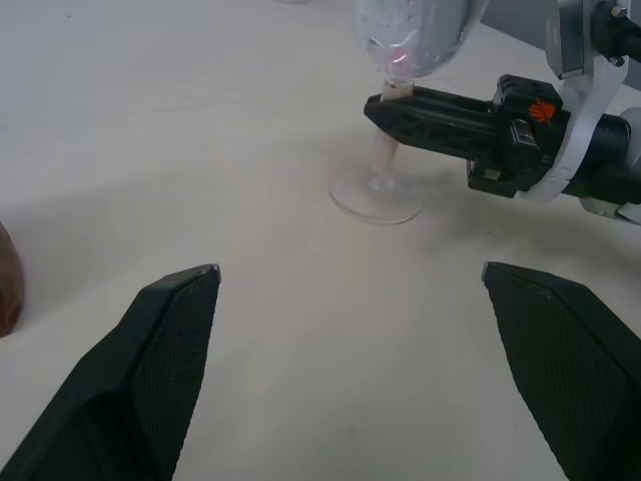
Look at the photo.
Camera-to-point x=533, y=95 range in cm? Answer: 20.1cm.
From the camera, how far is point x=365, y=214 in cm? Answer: 26.3cm.
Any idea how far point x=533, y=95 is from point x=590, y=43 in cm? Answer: 3.2cm.
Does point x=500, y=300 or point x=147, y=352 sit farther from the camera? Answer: Point x=500, y=300.
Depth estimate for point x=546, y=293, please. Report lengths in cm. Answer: 7.7cm.
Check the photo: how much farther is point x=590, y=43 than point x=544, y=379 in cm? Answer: 9.7cm.
